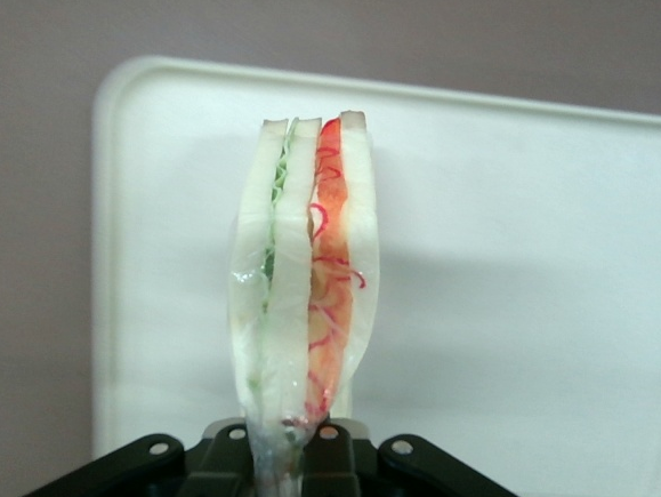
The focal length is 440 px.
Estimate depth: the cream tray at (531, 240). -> 0.265 meters
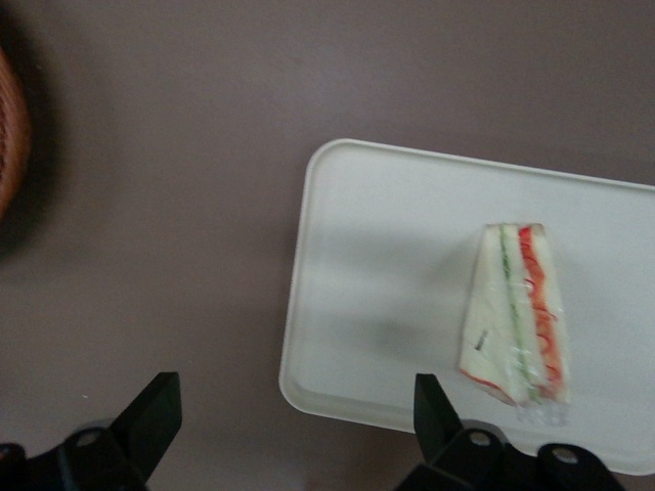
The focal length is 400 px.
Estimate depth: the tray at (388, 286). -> 0.368 meters
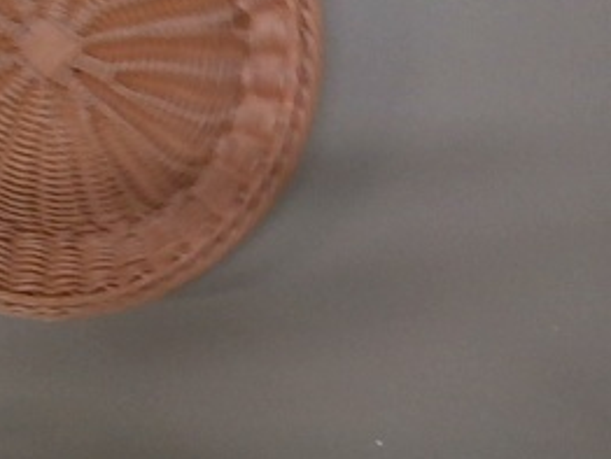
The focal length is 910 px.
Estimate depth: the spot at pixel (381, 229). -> 0.553 meters
